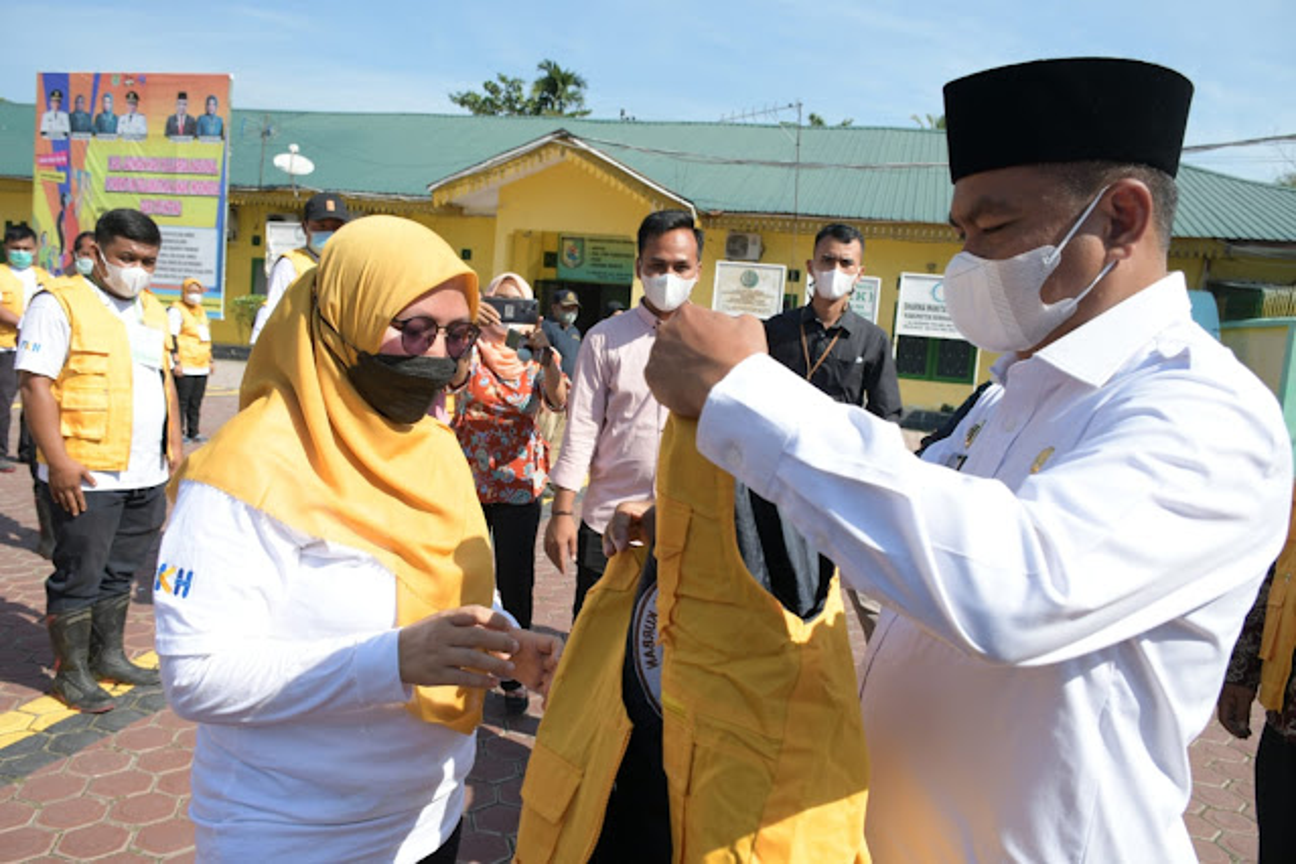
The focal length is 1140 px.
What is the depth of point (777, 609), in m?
1.150
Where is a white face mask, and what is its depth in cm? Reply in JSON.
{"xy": [1011, 295], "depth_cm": 127.1}
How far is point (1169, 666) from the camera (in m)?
1.131
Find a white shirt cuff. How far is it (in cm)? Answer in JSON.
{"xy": [755, 418], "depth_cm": 104.0}
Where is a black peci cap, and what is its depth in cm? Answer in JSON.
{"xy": [1067, 114], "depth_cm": 121.7}
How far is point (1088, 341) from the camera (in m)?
1.214
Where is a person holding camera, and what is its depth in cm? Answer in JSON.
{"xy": [512, 437], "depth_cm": 342.7}
